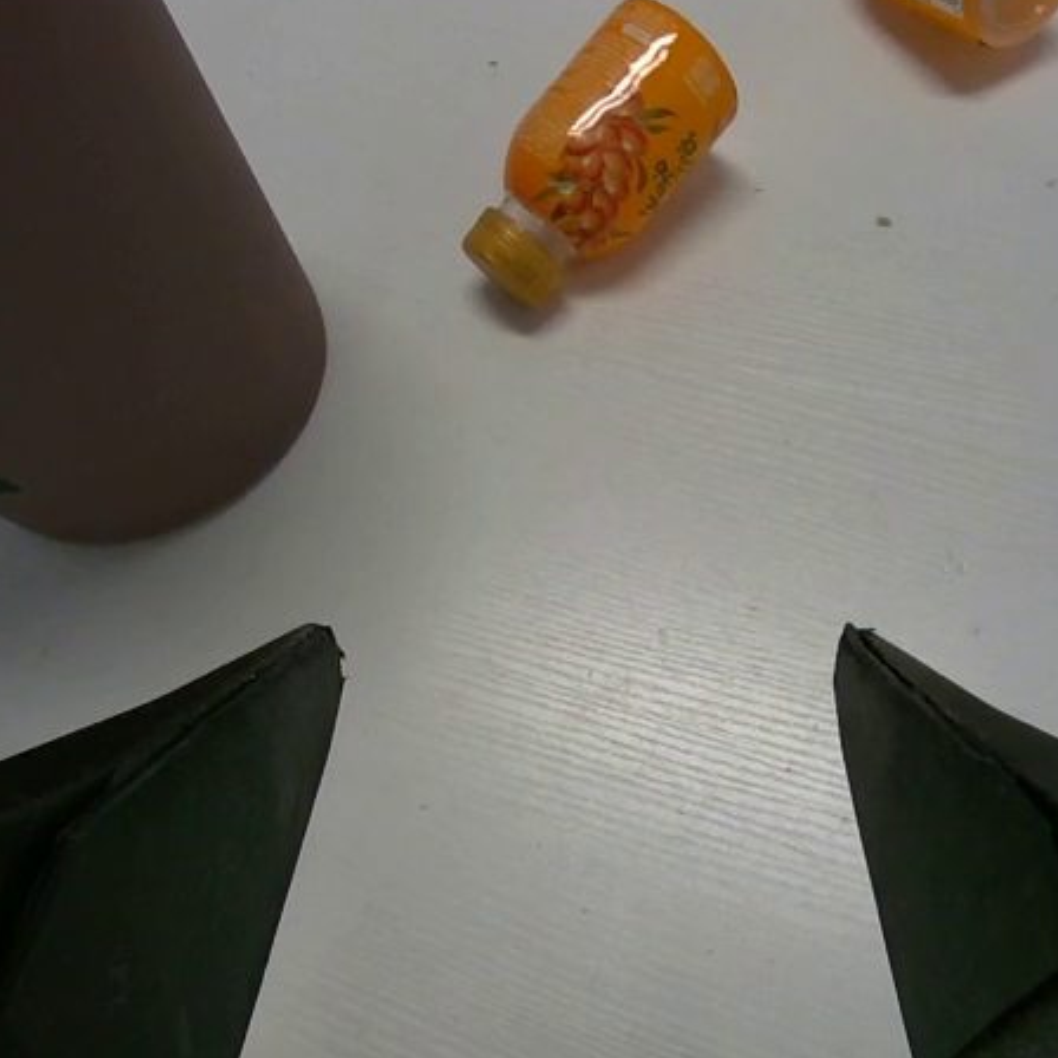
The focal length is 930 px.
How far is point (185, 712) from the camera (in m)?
0.105
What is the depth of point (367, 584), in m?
0.346
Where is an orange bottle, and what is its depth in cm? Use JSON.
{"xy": [641, 102], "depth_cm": 34.4}
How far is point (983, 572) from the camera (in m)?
0.325
